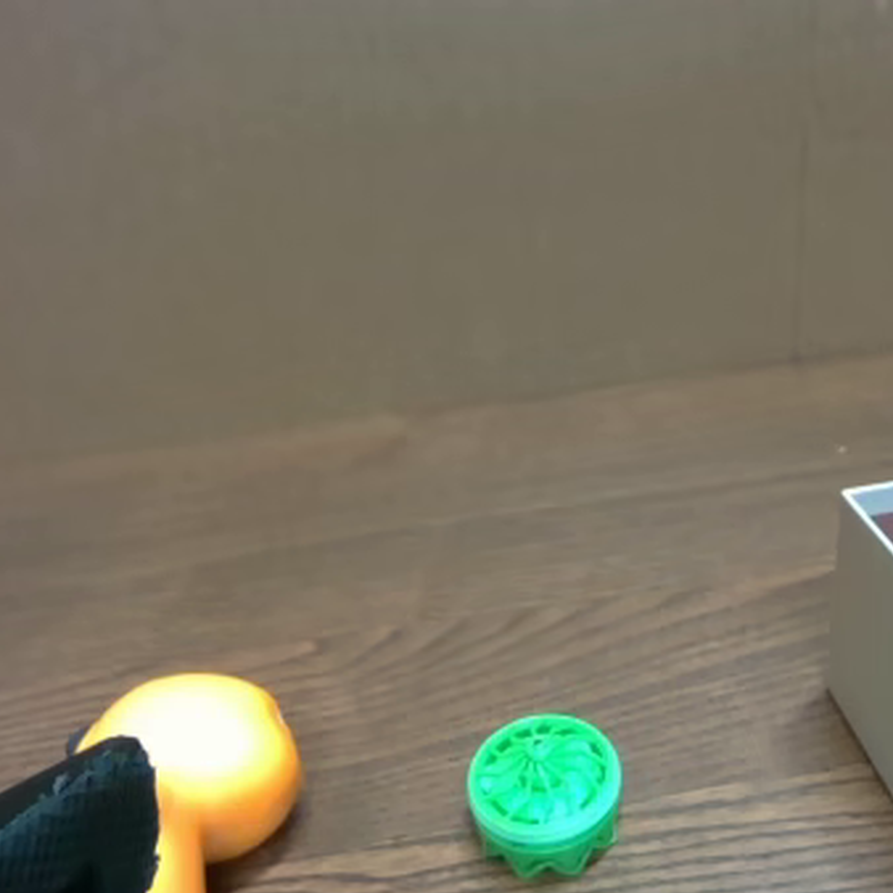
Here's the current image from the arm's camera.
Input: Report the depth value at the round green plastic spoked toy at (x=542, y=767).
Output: ~28.7 centimetres.
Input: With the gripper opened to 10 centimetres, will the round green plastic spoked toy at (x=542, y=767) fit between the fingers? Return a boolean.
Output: True
